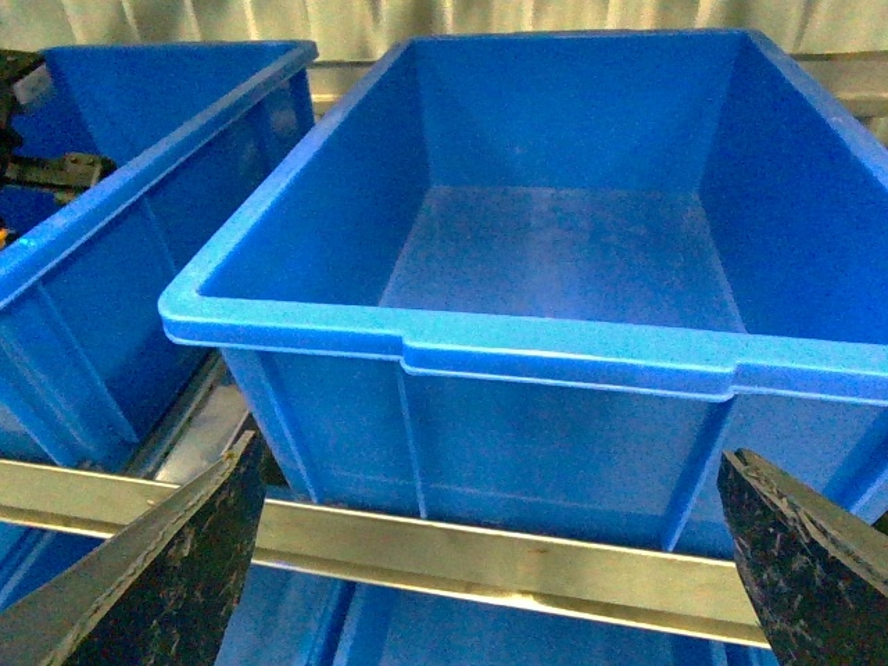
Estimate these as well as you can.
fingertips to the metal frame bar at pixel <486, 547> along approach axis - 0.134 metres
fingertips to the empty blue box at pixel <457, 340> along approach axis - 0.097 metres
sideways alignment to the empty blue box at pixel <457, 340> - Left: 0.003 metres
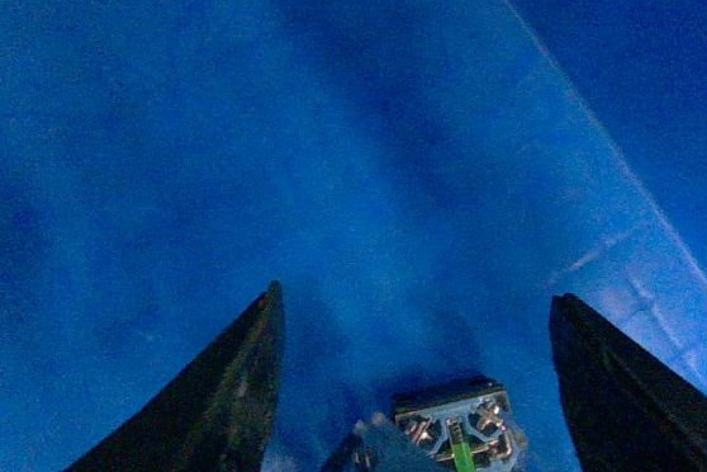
fingertips to the button at pixel <459, 433> along approach axis - 0.016 metres
sideways alignment to the button at pixel <459, 433> - Right: 0.017 metres
